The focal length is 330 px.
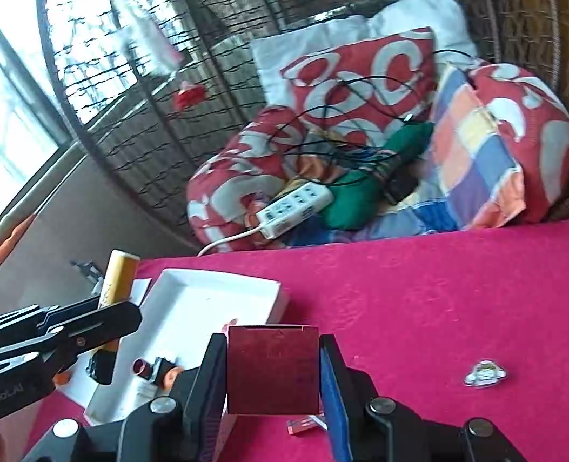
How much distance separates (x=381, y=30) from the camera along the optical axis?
71.6cm

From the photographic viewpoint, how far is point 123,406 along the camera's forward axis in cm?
43.1

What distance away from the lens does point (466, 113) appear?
45.2cm

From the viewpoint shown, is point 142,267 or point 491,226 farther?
point 142,267

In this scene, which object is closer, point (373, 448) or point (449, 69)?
point (373, 448)

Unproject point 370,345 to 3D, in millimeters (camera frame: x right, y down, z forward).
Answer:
(101, 130, 358)

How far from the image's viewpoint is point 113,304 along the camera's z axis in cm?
15.8

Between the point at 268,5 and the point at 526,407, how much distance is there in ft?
3.301

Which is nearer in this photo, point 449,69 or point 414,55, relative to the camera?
point 449,69

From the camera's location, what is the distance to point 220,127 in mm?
818

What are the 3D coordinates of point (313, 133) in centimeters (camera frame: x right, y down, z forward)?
(6.9, -23.0, 75.8)

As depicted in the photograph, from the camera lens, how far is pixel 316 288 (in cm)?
45.1

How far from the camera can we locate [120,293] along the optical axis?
16.5 centimetres

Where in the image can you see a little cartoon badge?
(484, 373)

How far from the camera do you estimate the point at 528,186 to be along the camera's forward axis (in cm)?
31.7

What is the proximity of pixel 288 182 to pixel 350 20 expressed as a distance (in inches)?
20.38

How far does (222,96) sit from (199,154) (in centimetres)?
18.7

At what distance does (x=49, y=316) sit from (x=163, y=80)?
718 mm
